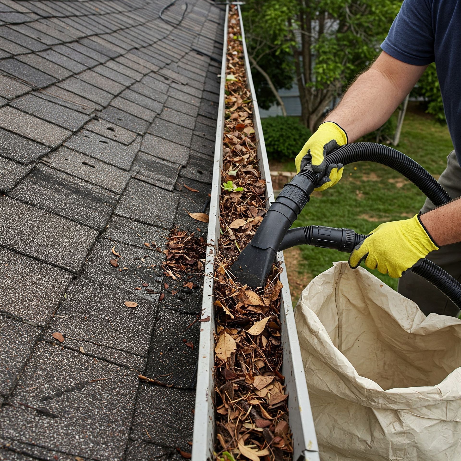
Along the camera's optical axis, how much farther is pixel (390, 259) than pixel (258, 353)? 0.22 m
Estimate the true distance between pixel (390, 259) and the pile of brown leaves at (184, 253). 0.45 m
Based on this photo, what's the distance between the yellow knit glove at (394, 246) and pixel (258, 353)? 0.41 m
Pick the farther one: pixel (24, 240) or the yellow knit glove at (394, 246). the yellow knit glove at (394, 246)
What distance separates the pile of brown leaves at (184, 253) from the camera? 1.25 m
